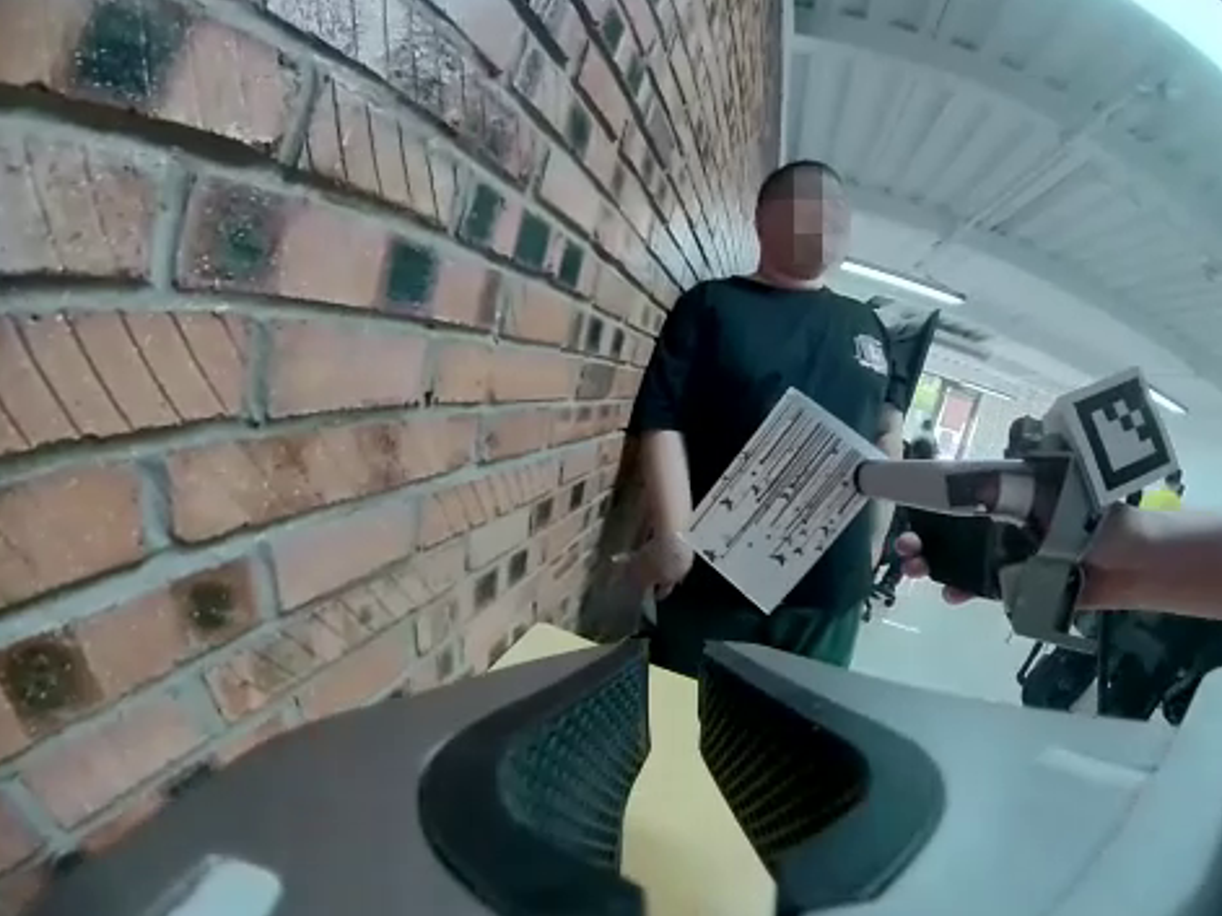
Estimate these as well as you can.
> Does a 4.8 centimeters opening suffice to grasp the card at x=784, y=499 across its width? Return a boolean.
false
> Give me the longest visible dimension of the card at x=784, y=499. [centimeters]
13.4
